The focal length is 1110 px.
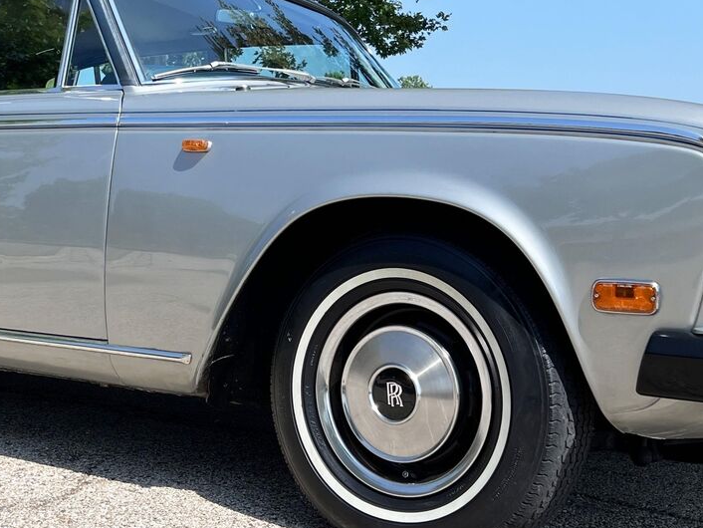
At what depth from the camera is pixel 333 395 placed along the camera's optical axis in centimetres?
302

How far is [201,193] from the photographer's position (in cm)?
313

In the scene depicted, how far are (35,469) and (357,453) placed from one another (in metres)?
1.19

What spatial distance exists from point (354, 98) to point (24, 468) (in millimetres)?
1636

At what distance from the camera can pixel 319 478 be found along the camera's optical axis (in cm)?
298

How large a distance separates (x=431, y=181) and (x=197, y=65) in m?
1.16

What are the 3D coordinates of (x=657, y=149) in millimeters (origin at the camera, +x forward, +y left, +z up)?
(2578, -687, 260)

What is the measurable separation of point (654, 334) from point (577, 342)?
7.0 inches

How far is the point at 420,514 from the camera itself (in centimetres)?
285

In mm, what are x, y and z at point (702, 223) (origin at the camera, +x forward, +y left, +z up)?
(2537, -770, 92)

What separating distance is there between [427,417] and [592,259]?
0.59m

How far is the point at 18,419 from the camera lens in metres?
4.28

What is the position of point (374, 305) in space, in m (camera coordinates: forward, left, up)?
(2.94, -0.06, -0.11)

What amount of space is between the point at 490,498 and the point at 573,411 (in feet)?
0.94

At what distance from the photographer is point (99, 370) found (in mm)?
3363

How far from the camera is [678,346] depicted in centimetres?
254

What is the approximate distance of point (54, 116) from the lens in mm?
3466

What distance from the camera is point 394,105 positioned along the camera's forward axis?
2.94 metres
